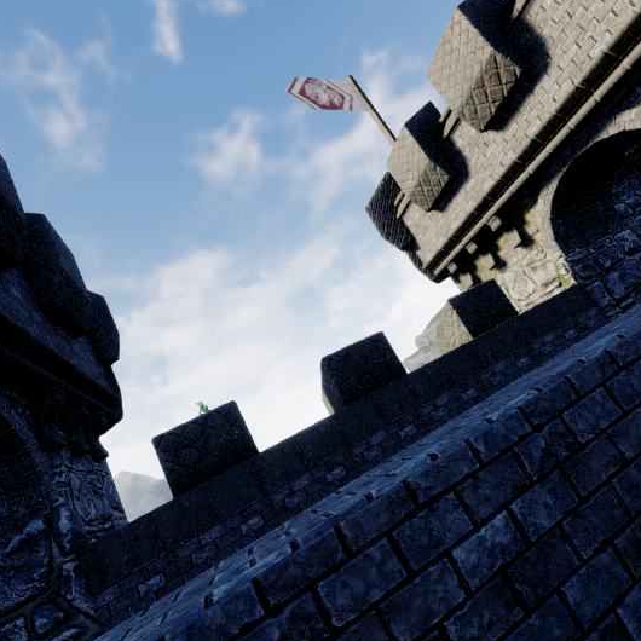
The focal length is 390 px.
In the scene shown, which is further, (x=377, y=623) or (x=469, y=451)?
(x=469, y=451)

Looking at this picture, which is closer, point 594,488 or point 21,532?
point 594,488

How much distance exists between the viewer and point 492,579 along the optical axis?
2.07 meters

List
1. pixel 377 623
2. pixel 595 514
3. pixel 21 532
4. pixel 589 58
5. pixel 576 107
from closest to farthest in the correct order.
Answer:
1. pixel 377 623
2. pixel 595 514
3. pixel 21 532
4. pixel 589 58
5. pixel 576 107

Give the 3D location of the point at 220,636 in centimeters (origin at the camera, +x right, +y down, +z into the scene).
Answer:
(-46, 146, 177)

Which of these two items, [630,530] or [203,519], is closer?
[630,530]

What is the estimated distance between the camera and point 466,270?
10686mm

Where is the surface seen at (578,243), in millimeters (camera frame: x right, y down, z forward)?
(5566, -1643, 8299)

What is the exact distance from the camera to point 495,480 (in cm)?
229

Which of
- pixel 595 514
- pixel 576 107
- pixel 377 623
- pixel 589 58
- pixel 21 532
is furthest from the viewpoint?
pixel 576 107

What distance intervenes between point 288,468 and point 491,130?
770cm

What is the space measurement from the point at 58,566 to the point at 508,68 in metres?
10.1

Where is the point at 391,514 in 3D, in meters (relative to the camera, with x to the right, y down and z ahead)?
(0.39, 1.07, 2.11)

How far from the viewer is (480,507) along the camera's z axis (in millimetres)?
2211

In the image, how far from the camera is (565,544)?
7.27ft

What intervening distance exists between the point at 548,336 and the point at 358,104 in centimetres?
949

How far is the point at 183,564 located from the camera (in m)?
4.83

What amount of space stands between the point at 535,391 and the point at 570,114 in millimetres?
6467

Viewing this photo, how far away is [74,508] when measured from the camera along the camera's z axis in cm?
552

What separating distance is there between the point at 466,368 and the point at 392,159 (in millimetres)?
6316

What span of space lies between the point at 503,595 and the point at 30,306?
6696mm

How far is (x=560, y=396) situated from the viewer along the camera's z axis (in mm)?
2598

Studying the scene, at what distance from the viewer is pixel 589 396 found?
104 inches
